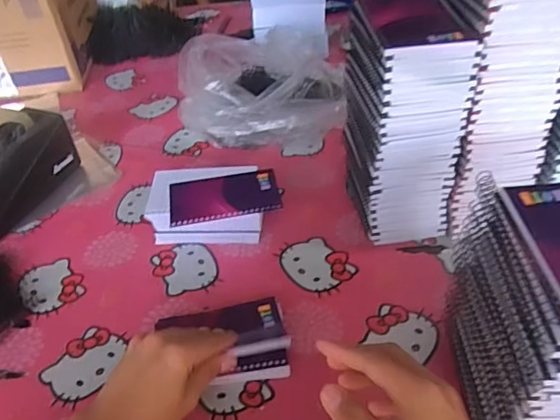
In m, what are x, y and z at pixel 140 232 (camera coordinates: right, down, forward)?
(-0.185, 0.030, 0.671)

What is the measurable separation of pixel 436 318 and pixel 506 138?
0.205 m

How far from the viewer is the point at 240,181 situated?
63.2cm

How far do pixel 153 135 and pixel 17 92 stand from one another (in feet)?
1.137

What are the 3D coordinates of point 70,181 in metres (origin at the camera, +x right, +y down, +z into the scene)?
(-0.325, -0.044, 0.783)

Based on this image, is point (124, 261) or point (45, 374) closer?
point (45, 374)

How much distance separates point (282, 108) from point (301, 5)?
307mm

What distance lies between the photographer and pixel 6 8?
2.877 ft

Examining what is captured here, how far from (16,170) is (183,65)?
0.954 feet

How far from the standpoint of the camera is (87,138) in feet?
2.796

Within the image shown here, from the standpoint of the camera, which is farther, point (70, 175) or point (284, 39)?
point (284, 39)

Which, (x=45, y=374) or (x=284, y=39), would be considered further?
(x=284, y=39)

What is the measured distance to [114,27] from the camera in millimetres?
1084

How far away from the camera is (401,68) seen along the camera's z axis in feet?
1.527

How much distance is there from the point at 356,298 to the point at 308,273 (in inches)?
2.58

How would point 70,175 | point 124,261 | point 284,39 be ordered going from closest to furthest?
point 124,261, point 70,175, point 284,39

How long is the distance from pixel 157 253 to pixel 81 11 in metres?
0.666

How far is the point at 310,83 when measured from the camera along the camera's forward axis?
79.9cm

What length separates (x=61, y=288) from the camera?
23.84 inches

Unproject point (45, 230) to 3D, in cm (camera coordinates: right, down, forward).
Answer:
(-31.9, 2.8, 68.7)

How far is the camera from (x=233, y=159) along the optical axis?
0.783 metres

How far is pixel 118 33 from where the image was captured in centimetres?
108.0

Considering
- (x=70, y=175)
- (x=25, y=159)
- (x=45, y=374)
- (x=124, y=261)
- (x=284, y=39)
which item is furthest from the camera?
(x=284, y=39)
